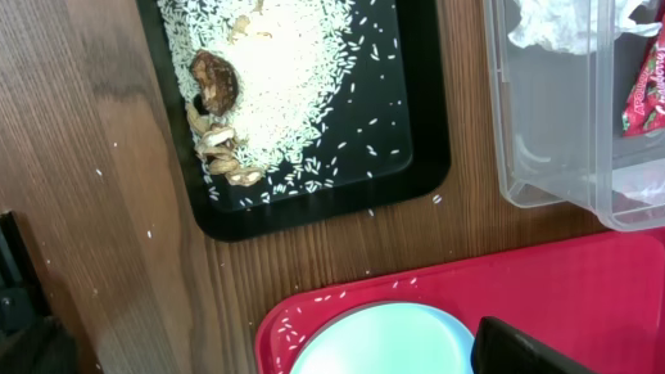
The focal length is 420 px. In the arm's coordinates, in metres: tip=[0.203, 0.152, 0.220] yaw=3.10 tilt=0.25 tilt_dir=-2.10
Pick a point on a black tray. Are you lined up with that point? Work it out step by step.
Black tray: pixel (408, 172)
Spot straight below the gripper: (237, 164)
Offset right in the picture ≈ 0.138 m
Offset up in the picture ≈ -0.008 m
Picture right, in the arm's axes = (cos(yaw), sin(yaw)) = (cos(3.10), sin(3.10)) = (-0.999, 0.042)
Picture up, in the arm's axes = (-sin(yaw), cos(yaw)) = (-0.042, -0.999)
Move = offset right × picture right + offset up × picture up = 0.138 × (-0.999, 0.042) + (-0.008) × (-0.042, -0.999) = (-0.138, 0.014) m
Goal = tip + move = (0.203, 0.152) + (-0.138, 0.014) = (0.065, 0.166) m
Length of the move = √((-0.138)² + 0.014²) = 0.139 m
Lined up (within 0.02 m)? 0.139 ≥ 0.02, so no
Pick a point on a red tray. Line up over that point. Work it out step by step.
Red tray: pixel (588, 292)
Spot straight below the gripper: (237, 164)
Offset right in the picture ≈ 0.337 m
Offset up in the picture ≈ -0.130 m
Picture right, in the arm's axes = (cos(yaw), sin(yaw)) = (cos(3.10), sin(3.10)) = (-0.999, 0.042)
Picture up, in the arm's axes = (-sin(yaw), cos(yaw)) = (-0.042, -0.999)
Move = offset right × picture right + offset up × picture up = 0.337 × (-0.999, 0.042) + (-0.130) × (-0.042, -0.999) = (-0.331, 0.144) m
Goal = tip + move = (0.203, 0.152) + (-0.331, 0.144) = (-0.128, 0.296) m
Length of the move = √((-0.331)² + 0.144²) = 0.361 m
Lined up to begin with (within 0.02 m)? 0.361 ≥ 0.02, so no
